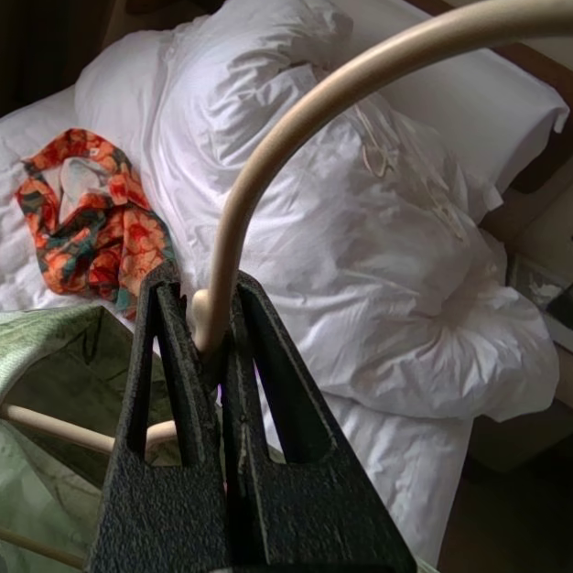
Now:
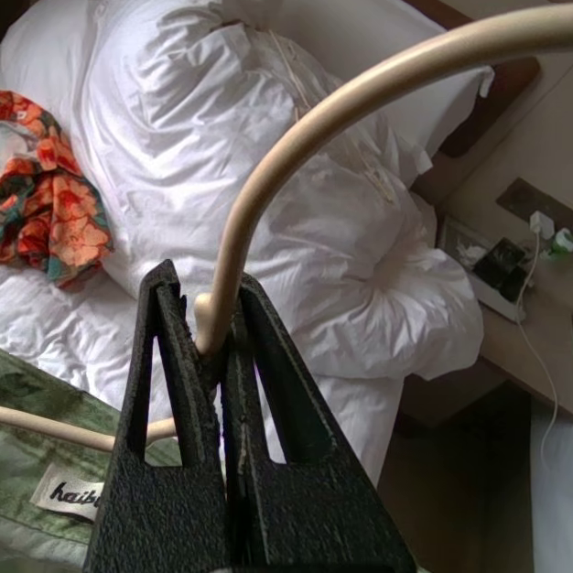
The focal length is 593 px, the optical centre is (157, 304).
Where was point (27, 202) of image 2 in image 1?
[98, 235]
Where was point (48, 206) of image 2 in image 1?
[118, 239]
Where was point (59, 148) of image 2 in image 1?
[129, 184]
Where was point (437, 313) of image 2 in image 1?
[510, 353]
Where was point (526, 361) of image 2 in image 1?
out of view
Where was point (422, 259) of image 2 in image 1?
[493, 297]
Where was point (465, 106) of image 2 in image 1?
[538, 142]
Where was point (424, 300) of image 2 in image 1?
[495, 339]
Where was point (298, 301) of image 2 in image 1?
[364, 337]
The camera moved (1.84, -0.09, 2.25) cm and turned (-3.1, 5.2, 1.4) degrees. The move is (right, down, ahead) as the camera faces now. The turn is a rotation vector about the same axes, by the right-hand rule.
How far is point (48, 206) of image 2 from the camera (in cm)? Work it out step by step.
Match in image 1: (118, 239)
Lens distortion: small
Corrected for the turn = (118, 239) rotated by (3.1, -5.2, -1.4) degrees = (61, 207)
Shift in x = 61 − 48 = 13 px
Pixels from centre = 61 − 157 = -96 px
Depth = (focal length × move right − pixels from centre × move ahead) ÷ shift = (593 × 1.84 − (-96) × 2.25) ÷ 13 = (1091.12 − (-216)) ÷ 13 = 1307.12 ÷ 13 = 100.5 cm
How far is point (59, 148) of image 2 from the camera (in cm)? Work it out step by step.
Match in image 1: (129, 184)
Lens distortion: small
Corrected for the turn = (129, 184) rotated by (3.1, -5.2, -1.4) degrees = (71, 150)
Shift in x = 71 − 59 = 12 px
Pixels from centre = 71 − 157 = -86 px
Depth = (focal length × move right − pixels from centre × move ahead) ÷ shift = (593 × 1.84 − (-86) × 2.25) ÷ 12 = (1091.12 − (-193.5)) ÷ 12 = 1284.62 ÷ 12 = 107.1 cm
